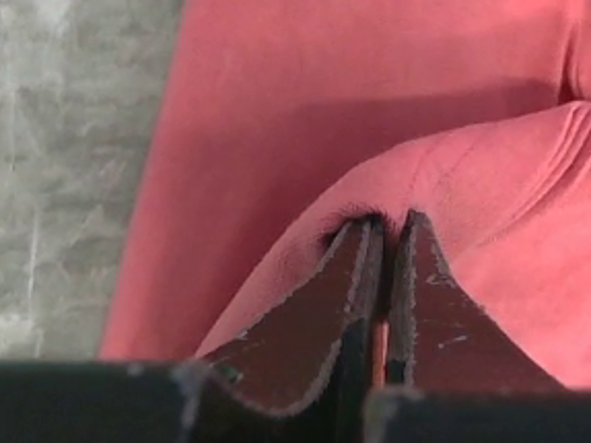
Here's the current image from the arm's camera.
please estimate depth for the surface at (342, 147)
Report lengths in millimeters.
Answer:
around 207 millimeters
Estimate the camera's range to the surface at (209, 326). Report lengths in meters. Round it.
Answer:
around 0.21 meters
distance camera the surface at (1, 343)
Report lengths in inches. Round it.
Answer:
around 8 inches
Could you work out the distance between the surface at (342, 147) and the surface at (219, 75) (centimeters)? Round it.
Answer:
around 4 centimeters
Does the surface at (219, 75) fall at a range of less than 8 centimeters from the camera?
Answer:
no
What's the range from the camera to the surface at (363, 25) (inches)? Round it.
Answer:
around 8 inches
